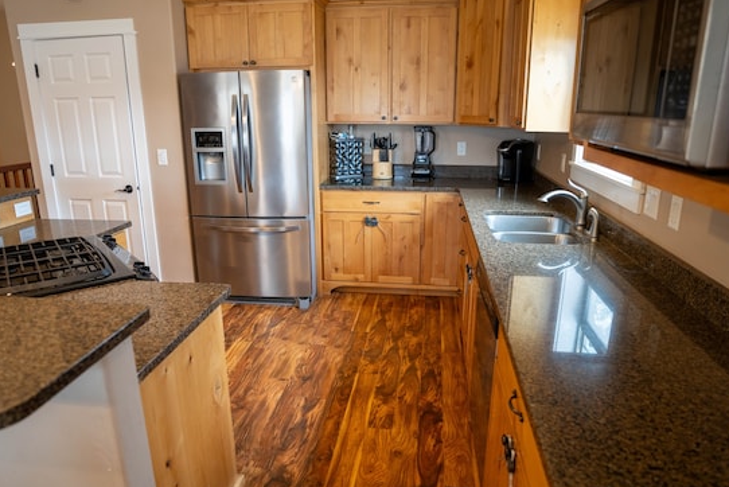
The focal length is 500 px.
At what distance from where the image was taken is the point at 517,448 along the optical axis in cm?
114

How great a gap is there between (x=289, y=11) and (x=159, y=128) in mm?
1268

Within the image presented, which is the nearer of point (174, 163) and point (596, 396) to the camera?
point (596, 396)

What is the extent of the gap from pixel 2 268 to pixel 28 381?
129 cm

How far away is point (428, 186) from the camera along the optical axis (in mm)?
3795

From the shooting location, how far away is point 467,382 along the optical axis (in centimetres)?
261

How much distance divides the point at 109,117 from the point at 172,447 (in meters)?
3.11

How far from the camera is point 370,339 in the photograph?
3.28m

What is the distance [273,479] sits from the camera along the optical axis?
6.66ft

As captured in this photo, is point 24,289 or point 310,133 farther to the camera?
point 310,133

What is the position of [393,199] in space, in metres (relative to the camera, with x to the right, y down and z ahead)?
(0.22, -0.33, 3.77)

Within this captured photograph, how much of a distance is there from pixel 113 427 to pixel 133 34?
11.0 ft

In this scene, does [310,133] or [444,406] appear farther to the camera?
[310,133]

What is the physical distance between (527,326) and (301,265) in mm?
2610

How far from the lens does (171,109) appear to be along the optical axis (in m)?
3.67

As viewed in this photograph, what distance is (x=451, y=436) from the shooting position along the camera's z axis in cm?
229

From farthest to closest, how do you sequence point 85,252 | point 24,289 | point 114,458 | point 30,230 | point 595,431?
point 30,230
point 85,252
point 24,289
point 114,458
point 595,431

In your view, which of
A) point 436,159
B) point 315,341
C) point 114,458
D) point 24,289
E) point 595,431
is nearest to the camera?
point 595,431

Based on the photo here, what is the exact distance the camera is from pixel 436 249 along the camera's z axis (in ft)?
12.5

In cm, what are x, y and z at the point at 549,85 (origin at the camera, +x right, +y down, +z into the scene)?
(92, -78, 251)

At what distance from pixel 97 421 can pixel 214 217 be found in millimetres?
2866

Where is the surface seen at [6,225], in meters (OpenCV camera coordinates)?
(-1.71, -0.09, 2.39)

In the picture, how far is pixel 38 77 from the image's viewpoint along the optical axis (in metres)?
3.72
